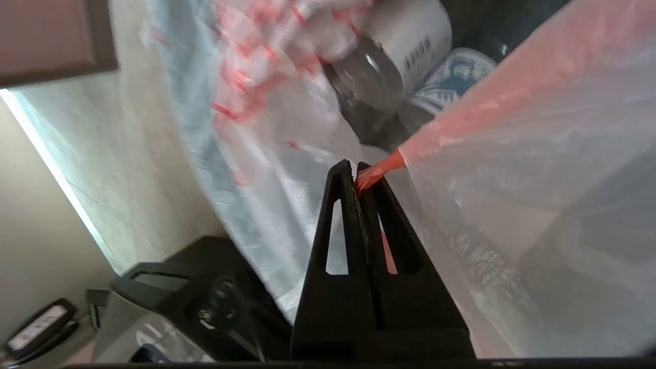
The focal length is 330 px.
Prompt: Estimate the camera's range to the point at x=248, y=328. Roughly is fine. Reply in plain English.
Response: Measured from the camera, the point at x=248, y=328 is 36 centimetres away.

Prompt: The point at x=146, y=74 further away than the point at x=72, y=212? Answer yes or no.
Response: No

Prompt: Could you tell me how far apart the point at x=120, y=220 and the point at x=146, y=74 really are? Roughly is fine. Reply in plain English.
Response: The direct distance between the point at x=120, y=220 and the point at x=146, y=74 works out to 47 centimetres.

